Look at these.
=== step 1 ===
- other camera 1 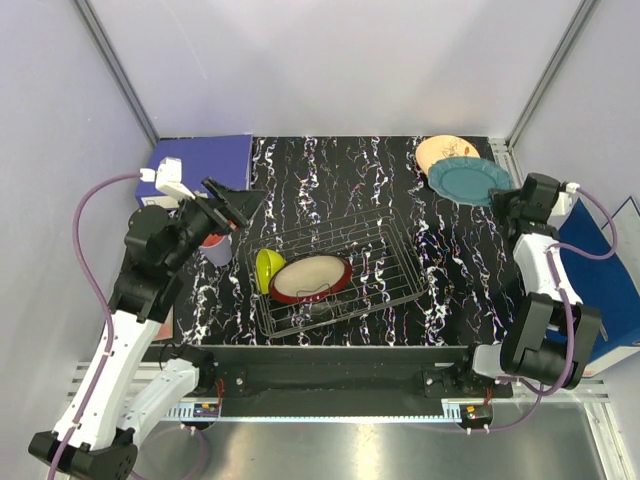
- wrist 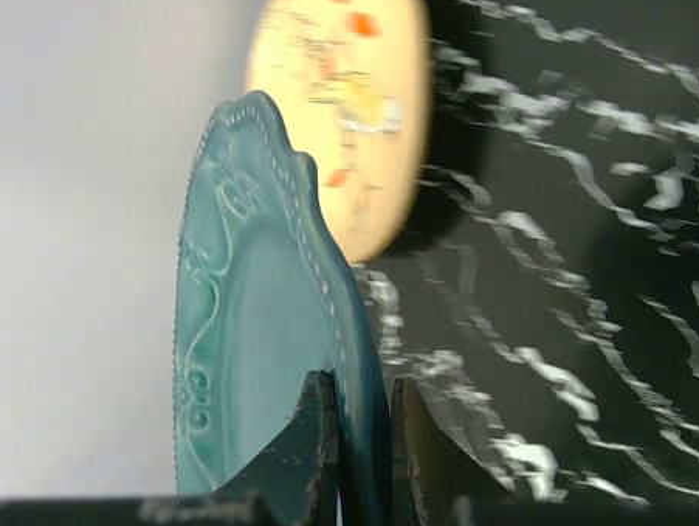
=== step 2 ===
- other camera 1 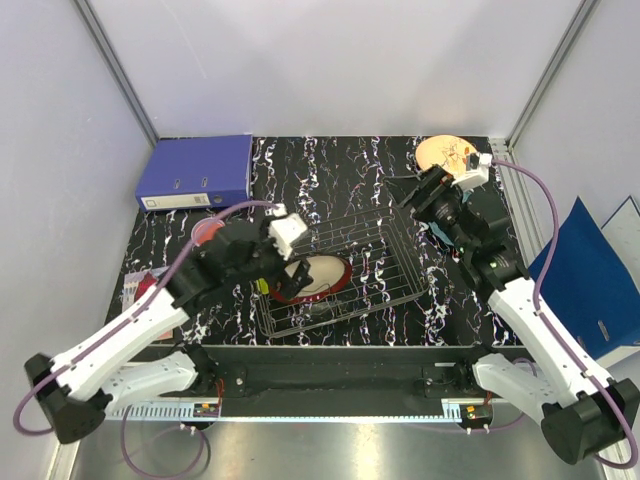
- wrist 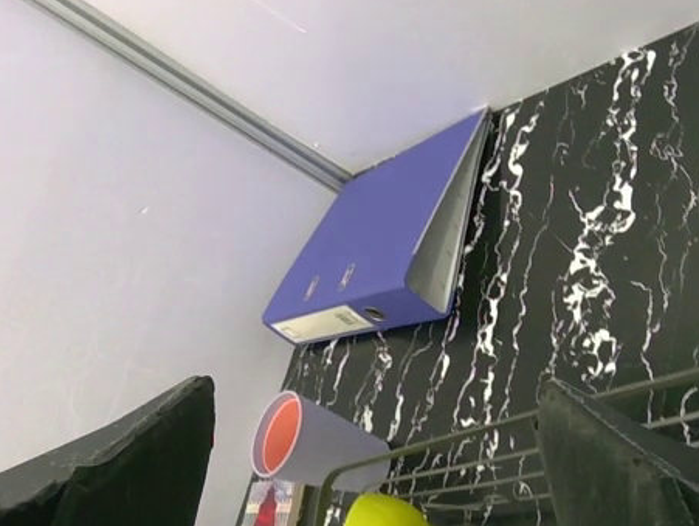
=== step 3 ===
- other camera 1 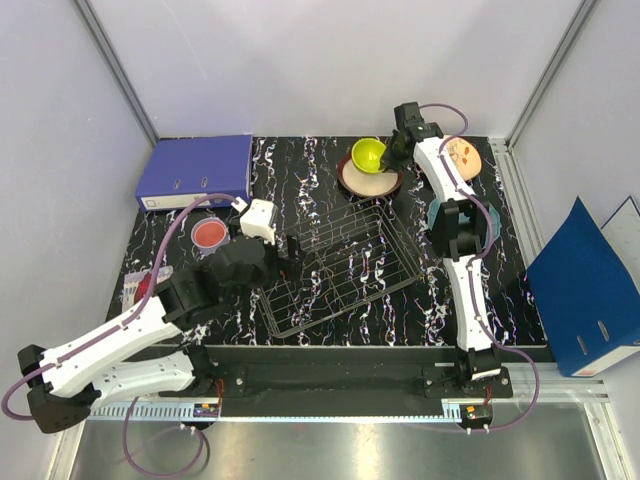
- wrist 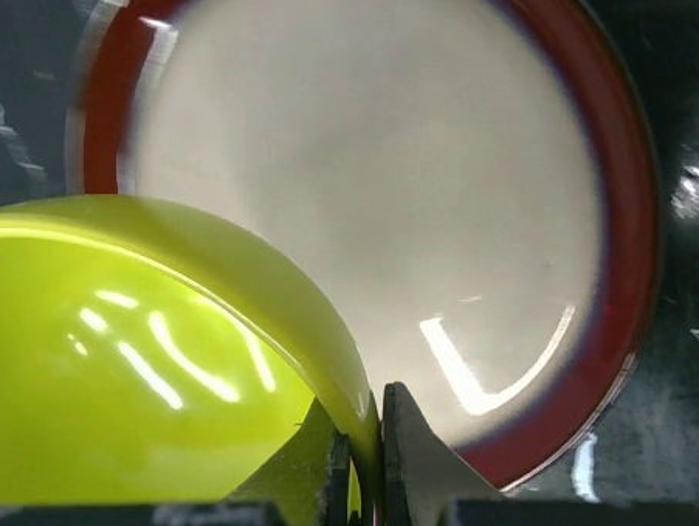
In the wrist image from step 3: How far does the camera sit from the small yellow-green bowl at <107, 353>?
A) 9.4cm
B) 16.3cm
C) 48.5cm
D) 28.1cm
B)
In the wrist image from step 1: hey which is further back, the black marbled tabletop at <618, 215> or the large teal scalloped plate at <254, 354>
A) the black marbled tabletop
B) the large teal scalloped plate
A)
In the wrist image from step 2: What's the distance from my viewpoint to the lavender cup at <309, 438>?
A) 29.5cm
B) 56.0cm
B)
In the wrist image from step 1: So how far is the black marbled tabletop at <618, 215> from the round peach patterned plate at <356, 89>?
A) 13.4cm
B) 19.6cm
B)
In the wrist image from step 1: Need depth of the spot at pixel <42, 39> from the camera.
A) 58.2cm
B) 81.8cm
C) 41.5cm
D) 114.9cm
C)
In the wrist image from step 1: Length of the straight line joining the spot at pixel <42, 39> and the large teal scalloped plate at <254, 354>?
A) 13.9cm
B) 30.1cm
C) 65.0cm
B)
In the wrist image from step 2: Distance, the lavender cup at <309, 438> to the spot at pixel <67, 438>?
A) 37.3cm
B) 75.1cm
A)
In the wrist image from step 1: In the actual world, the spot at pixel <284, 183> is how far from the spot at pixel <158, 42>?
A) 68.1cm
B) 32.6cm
B)
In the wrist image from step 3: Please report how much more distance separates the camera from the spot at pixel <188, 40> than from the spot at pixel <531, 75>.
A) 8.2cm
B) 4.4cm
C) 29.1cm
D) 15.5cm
B)
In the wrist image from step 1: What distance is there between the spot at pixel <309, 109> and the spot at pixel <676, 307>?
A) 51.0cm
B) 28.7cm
B)
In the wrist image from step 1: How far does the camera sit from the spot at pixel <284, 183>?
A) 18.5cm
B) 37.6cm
A)
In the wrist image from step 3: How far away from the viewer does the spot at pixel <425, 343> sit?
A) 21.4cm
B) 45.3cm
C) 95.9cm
A)
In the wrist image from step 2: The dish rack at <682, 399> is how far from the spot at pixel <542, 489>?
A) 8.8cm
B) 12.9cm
B)
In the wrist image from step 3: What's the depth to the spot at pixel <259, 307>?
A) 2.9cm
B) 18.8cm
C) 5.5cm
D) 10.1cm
D)
